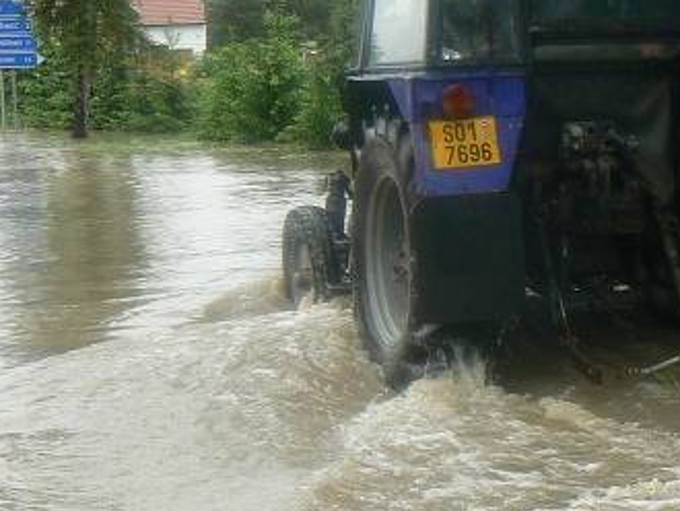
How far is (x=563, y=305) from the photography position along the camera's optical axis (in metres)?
7.32

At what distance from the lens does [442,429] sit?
663cm

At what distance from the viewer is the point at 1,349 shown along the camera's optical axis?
31.3ft

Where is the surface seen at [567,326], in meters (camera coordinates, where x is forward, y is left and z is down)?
(7.29, -0.98, 0.31)

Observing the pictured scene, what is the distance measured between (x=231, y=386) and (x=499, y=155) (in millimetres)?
1652

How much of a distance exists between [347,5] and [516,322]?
18728 millimetres

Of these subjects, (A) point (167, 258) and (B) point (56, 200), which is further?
(B) point (56, 200)

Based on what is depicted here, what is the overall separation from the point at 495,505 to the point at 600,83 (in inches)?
102

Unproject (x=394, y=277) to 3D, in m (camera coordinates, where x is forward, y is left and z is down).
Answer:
(8.11, -0.26, 0.10)

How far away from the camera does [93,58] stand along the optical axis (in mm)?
39077

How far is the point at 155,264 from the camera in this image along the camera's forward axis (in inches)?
531

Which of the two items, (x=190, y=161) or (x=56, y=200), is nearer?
(x=56, y=200)

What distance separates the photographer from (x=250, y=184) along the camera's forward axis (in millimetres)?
22721

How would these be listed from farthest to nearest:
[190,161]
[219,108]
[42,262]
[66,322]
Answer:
1. [219,108]
2. [190,161]
3. [42,262]
4. [66,322]

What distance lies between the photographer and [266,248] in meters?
14.5

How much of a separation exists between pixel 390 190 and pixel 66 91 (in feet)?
126

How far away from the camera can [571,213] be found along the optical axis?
7.44 meters

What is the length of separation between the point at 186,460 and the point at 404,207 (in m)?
1.54

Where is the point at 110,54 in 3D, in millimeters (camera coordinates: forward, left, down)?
(39802, 5265, -4635)

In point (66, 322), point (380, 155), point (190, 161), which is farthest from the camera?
point (190, 161)

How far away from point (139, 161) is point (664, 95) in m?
22.7

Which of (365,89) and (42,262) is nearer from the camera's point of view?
(365,89)

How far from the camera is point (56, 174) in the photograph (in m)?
26.5
